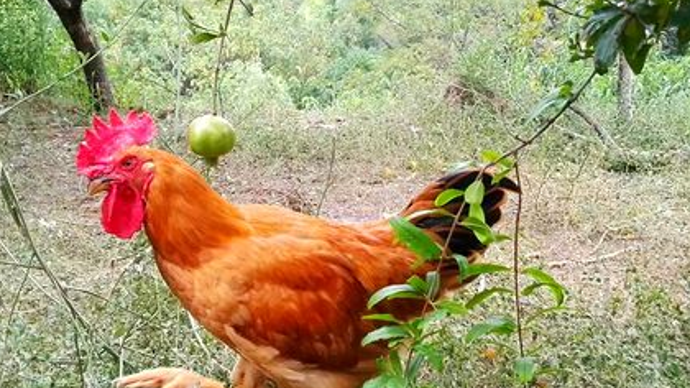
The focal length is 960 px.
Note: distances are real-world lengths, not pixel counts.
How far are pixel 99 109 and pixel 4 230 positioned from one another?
2871mm

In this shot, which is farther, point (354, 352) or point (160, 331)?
point (160, 331)

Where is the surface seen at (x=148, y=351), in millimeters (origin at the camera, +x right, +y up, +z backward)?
(-581, -464, -2837)

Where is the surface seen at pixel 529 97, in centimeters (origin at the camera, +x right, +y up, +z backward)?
(126, 65, -657)

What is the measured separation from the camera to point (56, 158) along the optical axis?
19.6 ft

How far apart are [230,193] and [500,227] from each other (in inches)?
67.8

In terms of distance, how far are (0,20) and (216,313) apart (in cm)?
605

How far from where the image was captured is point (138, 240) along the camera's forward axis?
321 cm

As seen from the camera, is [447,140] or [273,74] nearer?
[447,140]

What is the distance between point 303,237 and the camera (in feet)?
7.75

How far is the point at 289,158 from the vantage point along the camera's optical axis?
617 cm

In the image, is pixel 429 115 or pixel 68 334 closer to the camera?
pixel 68 334

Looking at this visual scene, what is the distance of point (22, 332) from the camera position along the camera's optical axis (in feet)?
8.58

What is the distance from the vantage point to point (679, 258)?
12.7 feet

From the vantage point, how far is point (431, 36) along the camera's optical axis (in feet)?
30.6

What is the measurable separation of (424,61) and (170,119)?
116 inches

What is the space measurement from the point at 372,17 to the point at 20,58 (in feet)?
17.2

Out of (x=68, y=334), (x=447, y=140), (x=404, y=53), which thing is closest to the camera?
(x=68, y=334)

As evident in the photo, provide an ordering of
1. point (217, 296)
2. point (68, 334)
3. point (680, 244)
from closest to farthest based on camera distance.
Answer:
point (217, 296) → point (68, 334) → point (680, 244)

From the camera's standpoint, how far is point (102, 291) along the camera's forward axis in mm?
3344

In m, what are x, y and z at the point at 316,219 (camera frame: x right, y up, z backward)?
(-0.08, -0.07, -2.51)

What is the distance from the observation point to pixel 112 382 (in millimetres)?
2469

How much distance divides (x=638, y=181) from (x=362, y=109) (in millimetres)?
3009
